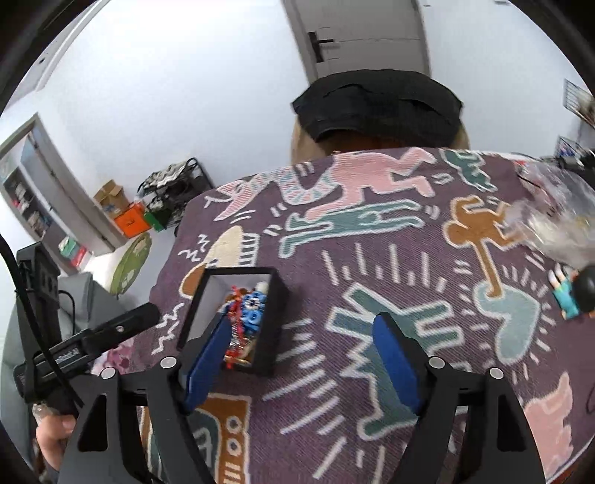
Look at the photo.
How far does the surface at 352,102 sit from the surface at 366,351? approx 559 mm
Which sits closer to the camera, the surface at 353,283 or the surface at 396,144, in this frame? I'd say the surface at 353,283.
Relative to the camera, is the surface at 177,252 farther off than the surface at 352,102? no
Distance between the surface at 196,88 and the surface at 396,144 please I'd say 1459 mm.
